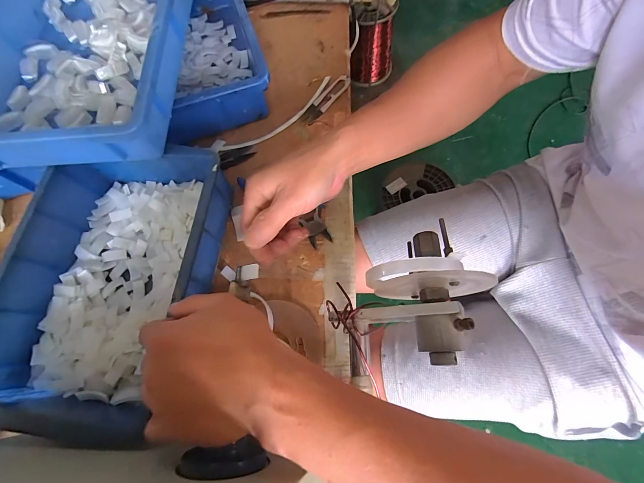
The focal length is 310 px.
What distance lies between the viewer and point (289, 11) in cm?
53.9

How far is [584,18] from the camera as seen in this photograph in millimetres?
241

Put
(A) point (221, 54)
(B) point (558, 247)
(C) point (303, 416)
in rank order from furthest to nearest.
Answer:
(A) point (221, 54) > (B) point (558, 247) > (C) point (303, 416)

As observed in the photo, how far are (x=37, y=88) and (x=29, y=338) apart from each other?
302 mm

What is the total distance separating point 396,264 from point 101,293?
1.150 ft

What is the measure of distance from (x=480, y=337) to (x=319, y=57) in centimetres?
48.0

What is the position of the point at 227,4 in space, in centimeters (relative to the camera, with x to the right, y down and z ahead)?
(-16.6, -41.7, 54.2)

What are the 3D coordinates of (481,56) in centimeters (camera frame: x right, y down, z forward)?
(16.1, -18.7, 31.0)

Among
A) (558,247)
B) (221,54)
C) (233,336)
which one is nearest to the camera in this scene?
(233,336)

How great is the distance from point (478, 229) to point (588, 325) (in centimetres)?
15.3

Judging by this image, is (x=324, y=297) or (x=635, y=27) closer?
(x=635, y=27)

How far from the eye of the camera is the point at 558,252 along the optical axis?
35.5cm

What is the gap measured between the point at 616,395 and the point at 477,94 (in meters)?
0.354

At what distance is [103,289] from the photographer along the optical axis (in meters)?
0.373

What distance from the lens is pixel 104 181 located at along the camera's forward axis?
424 millimetres

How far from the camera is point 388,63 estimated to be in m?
1.366

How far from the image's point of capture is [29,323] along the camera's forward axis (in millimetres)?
344

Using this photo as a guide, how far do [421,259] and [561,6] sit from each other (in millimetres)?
232

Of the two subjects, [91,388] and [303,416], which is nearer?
[303,416]

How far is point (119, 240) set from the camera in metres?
0.393

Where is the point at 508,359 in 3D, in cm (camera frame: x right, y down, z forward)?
(22.4, 14.1, 37.0)

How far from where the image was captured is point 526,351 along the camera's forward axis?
14.33 inches

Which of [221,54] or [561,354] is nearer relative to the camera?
[561,354]
